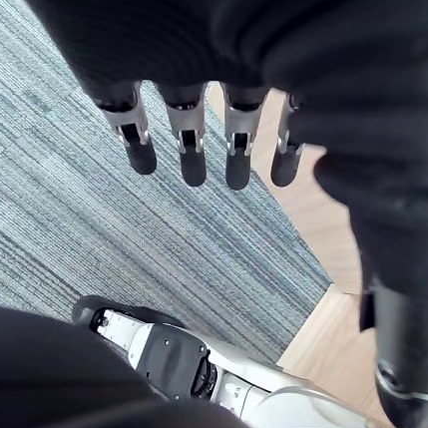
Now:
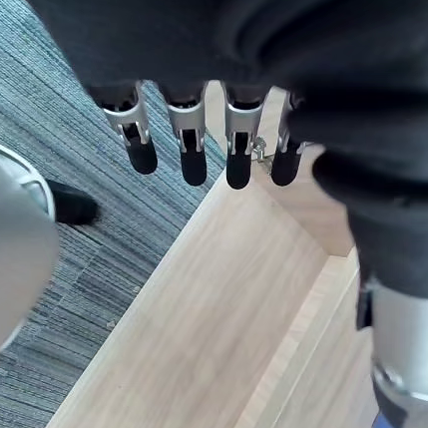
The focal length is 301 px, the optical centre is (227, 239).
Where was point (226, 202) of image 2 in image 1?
[334, 339]
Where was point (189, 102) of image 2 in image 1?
on the gripper
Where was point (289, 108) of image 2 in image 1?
on the gripper
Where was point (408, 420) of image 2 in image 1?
on the gripper
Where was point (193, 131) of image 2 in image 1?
on the gripper
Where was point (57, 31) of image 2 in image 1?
on the gripper
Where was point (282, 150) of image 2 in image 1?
on the gripper
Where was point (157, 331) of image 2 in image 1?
out of view
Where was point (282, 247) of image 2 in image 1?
hidden
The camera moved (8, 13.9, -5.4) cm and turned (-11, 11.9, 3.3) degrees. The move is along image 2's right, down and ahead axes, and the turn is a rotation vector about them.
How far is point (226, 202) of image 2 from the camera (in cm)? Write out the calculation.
In image 1: (334, 339)
Lens distortion: small
With the camera's turn undone = (334, 339) rotated by (11, -11.9, -3.3) degrees = (268, 271)
Parallax in y = 271 - 202 = 69 px
Pixels from centre = 271 - 239 = 32 px
Depth = (focal length * move down - pixels from centre * move ahead) / parallax = (301 * 13.9 - 32 * (-5.4)) / 69 = (4183.9 - (-172.8)) / 69 = 4356.7 / 69 = 63.1 cm
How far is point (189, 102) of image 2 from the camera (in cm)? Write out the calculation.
In image 1: it moves with the camera, so can't triangulate
Estimated depth ~ 12.3 cm
